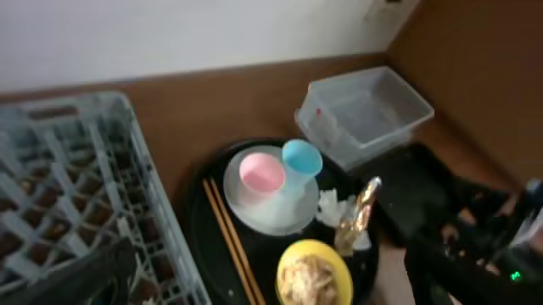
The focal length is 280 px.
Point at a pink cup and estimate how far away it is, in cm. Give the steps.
Position in the image: (260, 166)
Opposite edges: (262, 152), (262, 199)
Size in the image = 199 - 152 = 47 px
Physical size ≈ 8.1 cm
Distance = focal length · physical size / size in the image = 280 · 8.1 / 47 = 48.3 cm
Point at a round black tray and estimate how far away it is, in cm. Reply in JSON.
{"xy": [265, 246], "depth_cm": 47.1}
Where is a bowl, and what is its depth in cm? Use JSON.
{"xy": [308, 246], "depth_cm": 45.6}
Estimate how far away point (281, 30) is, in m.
0.709
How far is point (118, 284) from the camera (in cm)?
8.6
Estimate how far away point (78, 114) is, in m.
0.437
